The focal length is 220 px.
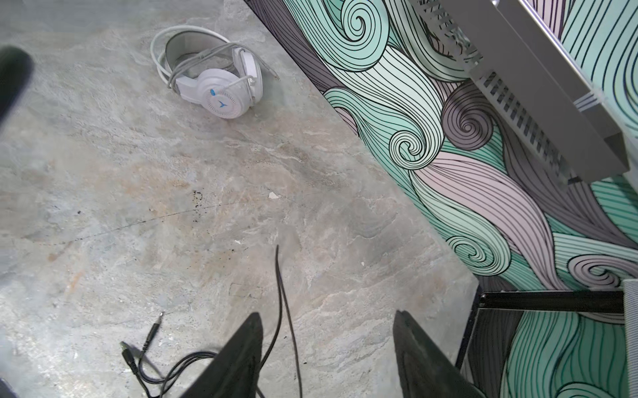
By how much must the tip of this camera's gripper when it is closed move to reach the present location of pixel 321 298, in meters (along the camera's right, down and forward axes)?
(-0.011, 0.142, 0.356)

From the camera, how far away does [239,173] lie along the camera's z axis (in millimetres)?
467

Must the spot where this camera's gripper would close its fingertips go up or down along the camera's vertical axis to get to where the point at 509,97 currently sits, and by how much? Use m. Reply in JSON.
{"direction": "up", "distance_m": 0.171}

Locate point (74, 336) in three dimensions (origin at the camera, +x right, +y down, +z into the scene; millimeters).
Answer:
(-334, 174, 295)

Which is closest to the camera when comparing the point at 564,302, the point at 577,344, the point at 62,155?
the point at 62,155

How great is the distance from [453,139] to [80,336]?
723 mm

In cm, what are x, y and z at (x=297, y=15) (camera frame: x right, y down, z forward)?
(-8.3, -45.2, 59.9)

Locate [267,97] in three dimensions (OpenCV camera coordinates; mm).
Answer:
(-153, -234, 565)

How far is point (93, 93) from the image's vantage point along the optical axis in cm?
40.2

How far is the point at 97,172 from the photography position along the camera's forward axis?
36.5 centimetres

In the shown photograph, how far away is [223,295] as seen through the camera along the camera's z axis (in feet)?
1.25

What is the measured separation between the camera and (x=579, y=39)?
1.081 feet

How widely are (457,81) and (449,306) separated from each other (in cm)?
50.7

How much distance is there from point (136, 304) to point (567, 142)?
2.042 ft

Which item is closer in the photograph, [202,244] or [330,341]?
[202,244]

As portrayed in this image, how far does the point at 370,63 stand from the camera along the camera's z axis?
0.55 meters

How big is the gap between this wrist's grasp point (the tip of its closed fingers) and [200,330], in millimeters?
358

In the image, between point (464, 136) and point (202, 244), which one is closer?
point (202, 244)

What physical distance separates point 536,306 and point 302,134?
717 mm

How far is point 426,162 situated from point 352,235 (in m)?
0.27

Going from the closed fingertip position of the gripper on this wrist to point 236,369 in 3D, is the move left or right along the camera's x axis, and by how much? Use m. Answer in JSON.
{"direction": "left", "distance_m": 0.027}

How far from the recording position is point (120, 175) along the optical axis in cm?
37.7

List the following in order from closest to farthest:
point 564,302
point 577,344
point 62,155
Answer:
point 62,155 < point 577,344 < point 564,302

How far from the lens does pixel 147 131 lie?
418mm

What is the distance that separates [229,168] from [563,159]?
54.0 centimetres

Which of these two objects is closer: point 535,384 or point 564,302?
point 535,384

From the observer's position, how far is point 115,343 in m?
0.31
